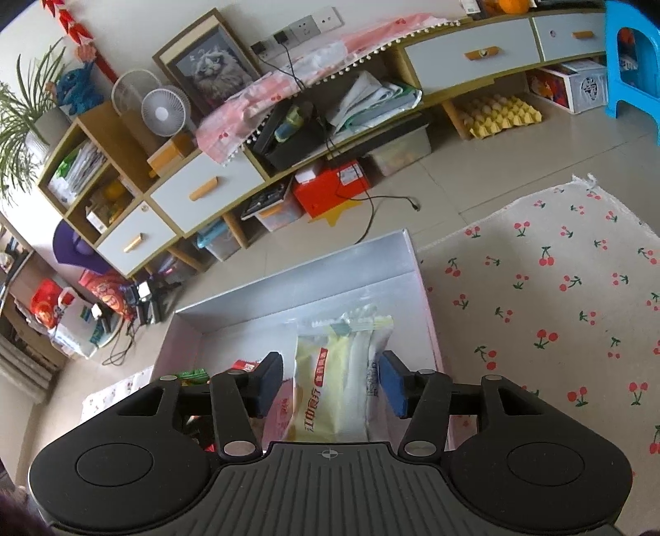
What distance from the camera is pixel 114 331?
4.308 feet

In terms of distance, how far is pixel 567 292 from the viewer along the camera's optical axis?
16.3 cm

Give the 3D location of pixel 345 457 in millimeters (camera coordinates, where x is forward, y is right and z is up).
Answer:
(55, 3, -35)

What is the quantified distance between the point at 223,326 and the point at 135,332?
118.3 centimetres

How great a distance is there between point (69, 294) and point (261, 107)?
4.721ft

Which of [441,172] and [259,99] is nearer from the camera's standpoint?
[259,99]

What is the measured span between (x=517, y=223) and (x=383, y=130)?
2.378 feet

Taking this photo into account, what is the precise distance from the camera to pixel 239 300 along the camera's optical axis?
0.276 metres

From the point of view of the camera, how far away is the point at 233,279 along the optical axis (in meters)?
1.021

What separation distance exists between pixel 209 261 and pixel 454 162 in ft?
3.184

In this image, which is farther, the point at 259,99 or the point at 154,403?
the point at 259,99

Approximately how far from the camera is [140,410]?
0.068 meters

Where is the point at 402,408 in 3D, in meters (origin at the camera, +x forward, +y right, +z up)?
(0.092, 0.023, -0.040)

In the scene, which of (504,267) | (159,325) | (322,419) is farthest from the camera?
(159,325)

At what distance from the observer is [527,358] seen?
0.157 m

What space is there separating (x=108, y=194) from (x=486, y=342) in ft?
4.384

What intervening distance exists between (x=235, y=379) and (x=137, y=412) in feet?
0.118

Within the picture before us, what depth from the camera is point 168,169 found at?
83.1 centimetres

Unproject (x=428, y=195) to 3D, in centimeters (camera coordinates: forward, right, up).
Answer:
(80.1, 27.1, 24.7)

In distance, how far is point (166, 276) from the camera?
115.4 centimetres

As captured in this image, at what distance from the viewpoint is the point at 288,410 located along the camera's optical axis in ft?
0.583

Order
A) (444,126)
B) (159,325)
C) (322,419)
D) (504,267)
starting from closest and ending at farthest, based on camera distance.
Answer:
1. (322,419)
2. (504,267)
3. (444,126)
4. (159,325)

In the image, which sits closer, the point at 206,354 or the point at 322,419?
the point at 322,419
